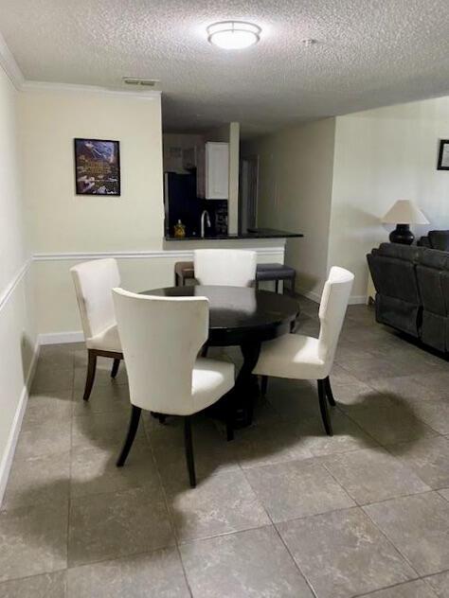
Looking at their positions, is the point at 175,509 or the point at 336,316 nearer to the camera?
the point at 175,509

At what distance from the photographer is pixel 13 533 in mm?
1854

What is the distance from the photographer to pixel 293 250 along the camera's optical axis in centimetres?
657

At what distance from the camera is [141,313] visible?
199 cm

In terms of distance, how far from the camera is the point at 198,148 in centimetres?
698

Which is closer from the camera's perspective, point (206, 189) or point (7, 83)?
point (7, 83)

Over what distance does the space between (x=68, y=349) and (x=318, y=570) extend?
2.94 metres

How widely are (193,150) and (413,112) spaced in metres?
3.26

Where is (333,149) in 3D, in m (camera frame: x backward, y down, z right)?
(-5.34, -1.73, 1.27)

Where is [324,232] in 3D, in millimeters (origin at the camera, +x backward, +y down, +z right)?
(-5629, -817, 1222)

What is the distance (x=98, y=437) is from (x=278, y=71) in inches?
106

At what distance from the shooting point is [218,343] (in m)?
2.34

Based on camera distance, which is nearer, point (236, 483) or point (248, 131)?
point (236, 483)

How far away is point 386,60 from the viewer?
293 centimetres

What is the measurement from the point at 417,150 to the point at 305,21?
384cm

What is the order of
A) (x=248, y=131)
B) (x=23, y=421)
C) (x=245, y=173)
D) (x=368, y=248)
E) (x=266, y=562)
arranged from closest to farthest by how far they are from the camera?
(x=266, y=562)
(x=23, y=421)
(x=368, y=248)
(x=248, y=131)
(x=245, y=173)

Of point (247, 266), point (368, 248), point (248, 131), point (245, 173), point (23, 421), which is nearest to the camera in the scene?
point (23, 421)

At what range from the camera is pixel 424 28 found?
2.40 m

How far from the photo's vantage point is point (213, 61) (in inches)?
118

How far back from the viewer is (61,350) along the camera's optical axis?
13.1 ft

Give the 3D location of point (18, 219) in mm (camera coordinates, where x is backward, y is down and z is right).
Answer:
(-3383, -581, -1514)

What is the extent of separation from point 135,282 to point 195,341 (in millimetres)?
2445

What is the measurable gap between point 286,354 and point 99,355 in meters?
1.20
